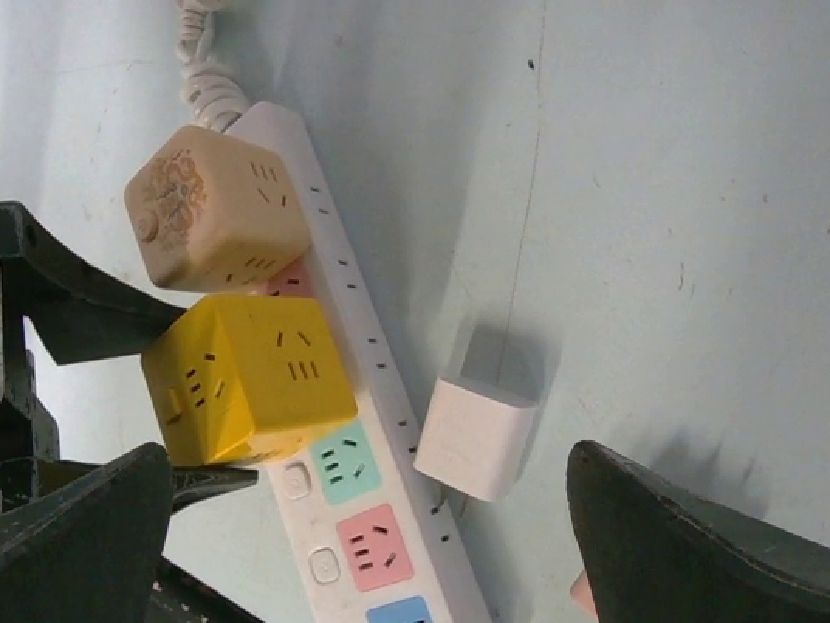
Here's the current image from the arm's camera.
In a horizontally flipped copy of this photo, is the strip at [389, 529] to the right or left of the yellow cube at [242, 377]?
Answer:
Left
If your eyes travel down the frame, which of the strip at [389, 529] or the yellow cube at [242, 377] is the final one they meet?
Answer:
The strip
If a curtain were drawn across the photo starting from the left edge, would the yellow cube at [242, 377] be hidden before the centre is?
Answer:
Yes
